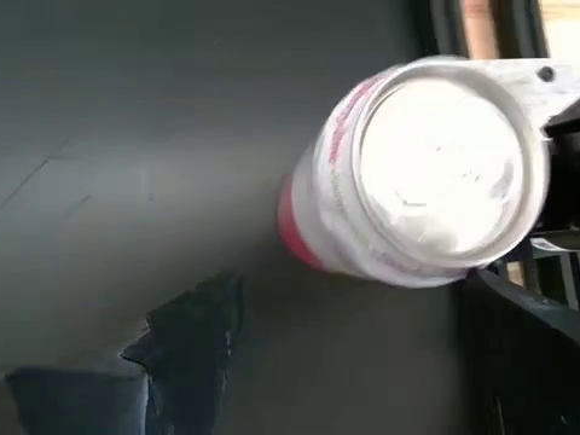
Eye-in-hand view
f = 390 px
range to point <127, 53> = 8.8 in
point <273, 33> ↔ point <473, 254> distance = 7.6 in
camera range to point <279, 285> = 8.9 in
